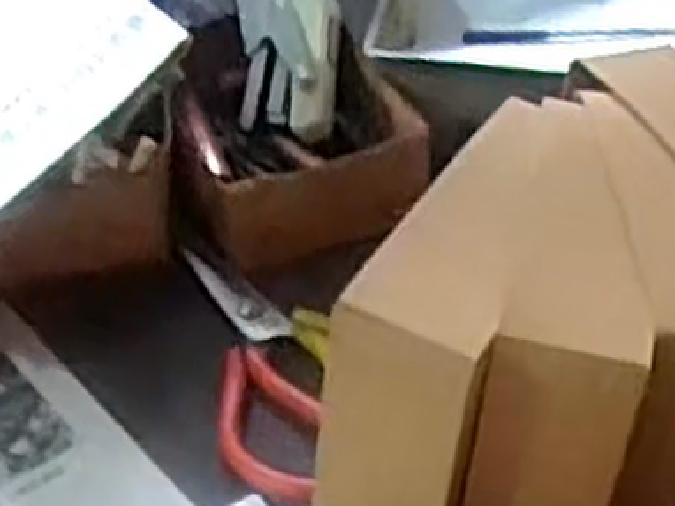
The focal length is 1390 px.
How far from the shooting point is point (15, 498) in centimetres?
60.4

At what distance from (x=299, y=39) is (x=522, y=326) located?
315 mm

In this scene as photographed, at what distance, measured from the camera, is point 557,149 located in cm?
55.5

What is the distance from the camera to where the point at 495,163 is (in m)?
0.546

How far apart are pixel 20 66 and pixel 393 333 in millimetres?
282

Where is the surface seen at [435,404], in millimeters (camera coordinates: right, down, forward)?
(35, 54, 493)

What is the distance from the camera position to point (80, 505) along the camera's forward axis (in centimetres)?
59.6

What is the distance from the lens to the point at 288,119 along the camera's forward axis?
0.755 m

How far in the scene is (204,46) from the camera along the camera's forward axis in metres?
0.784

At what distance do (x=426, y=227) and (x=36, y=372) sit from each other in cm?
24.2

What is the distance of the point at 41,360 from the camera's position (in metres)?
0.680

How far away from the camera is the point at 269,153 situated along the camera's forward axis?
758mm

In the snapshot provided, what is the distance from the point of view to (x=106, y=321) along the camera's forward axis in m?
0.877

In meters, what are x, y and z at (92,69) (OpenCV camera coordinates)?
(-0.114, -0.085, 0.659)

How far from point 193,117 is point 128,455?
0.721 feet

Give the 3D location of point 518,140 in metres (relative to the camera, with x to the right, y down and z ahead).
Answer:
(0.072, -0.044, 0.558)
